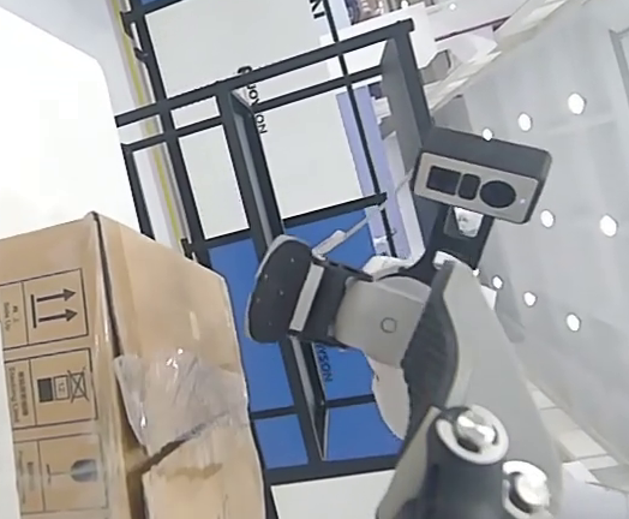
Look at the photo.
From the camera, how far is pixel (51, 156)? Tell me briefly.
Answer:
Somewhere near 0.56 m.
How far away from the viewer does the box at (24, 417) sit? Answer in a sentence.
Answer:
It's 0.24 m away.
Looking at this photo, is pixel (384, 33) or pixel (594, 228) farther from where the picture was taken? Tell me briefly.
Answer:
Looks like pixel (594, 228).
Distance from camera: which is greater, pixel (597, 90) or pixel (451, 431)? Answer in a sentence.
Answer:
Pixel (597, 90), it's more distant.
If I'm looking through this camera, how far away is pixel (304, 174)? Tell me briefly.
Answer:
Maybe 3.24 m.
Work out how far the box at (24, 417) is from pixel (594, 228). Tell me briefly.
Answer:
Just about 6.18 m.
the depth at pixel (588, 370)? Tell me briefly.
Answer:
Somewhere near 6.11 m.
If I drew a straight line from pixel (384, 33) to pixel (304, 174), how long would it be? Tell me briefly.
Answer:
Straight line: 2.17 m.
